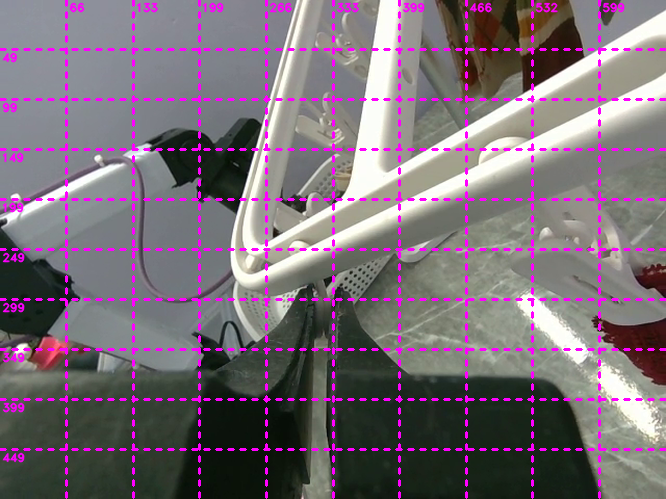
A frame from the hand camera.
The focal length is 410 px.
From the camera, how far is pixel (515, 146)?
10.2 centimeters.

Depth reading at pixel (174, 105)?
68.1 centimeters.

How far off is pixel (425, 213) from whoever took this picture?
12.1 centimeters.

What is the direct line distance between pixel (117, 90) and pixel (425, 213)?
68.7 centimeters.

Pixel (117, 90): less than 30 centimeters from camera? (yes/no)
No.

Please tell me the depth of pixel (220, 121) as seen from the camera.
71.8 centimeters.

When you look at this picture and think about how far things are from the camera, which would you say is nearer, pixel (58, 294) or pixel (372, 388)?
Pixel (372, 388).

